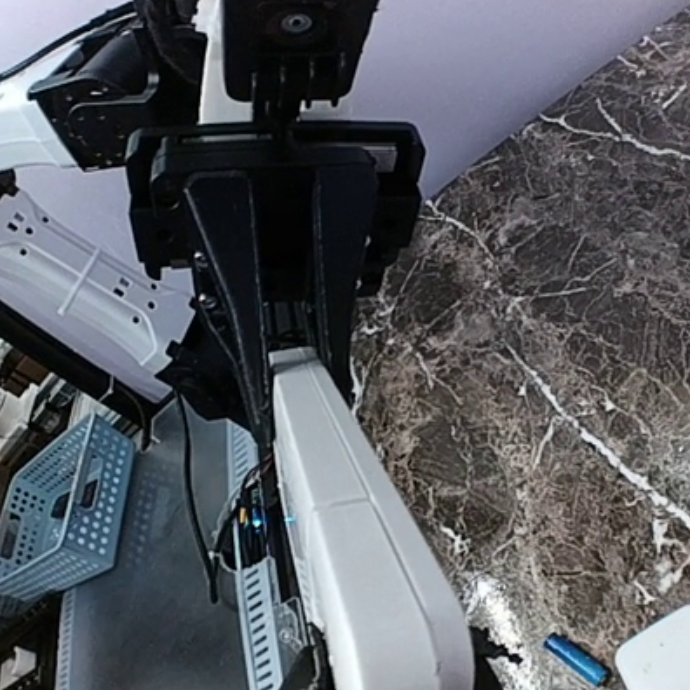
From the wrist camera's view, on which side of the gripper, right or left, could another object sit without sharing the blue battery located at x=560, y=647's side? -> Left.
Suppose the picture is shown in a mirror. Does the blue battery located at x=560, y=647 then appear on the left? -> Yes.
